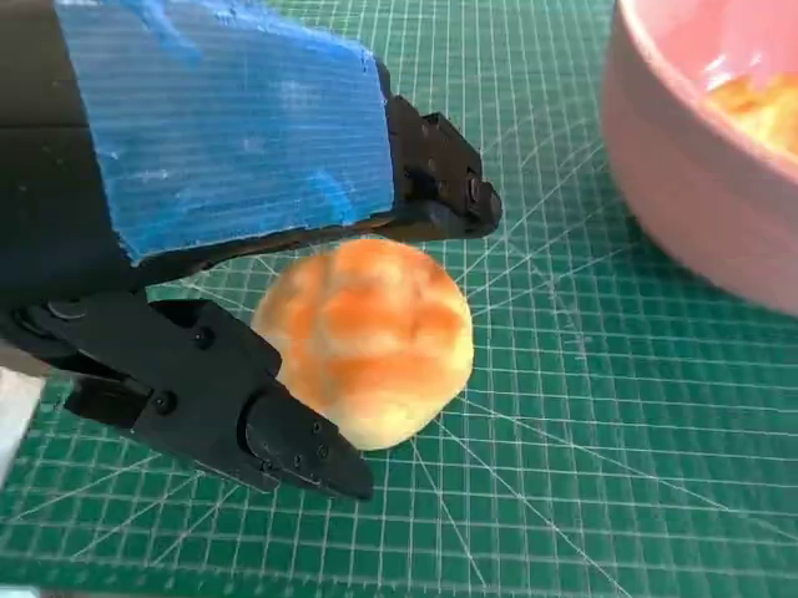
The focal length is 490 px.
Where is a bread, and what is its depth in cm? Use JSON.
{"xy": [367, 320], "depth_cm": 15.0}
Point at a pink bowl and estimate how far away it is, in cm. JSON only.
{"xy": [713, 196], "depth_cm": 14.7}
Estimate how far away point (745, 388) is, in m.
0.190
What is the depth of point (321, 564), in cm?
15.7
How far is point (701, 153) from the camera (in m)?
0.141
